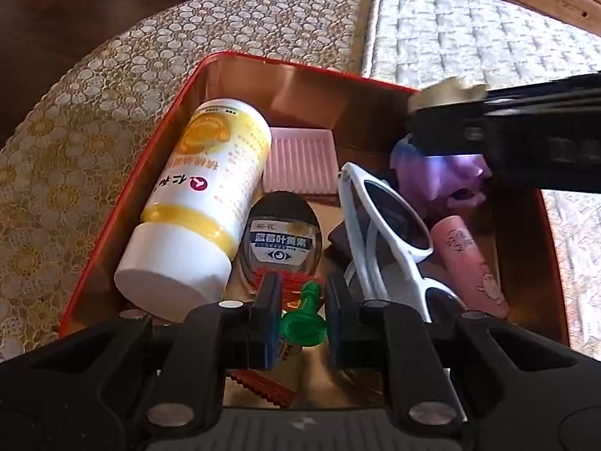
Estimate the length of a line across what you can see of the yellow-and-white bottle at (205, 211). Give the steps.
Actual size ≈ 4.3 cm
Opposite edges: (153, 189), (244, 228)
Size in the image = √((244 − 153)² + (228 − 189)²) = 99 px
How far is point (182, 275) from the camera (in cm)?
15.7
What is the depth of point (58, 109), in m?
0.275
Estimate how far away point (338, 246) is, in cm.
20.9
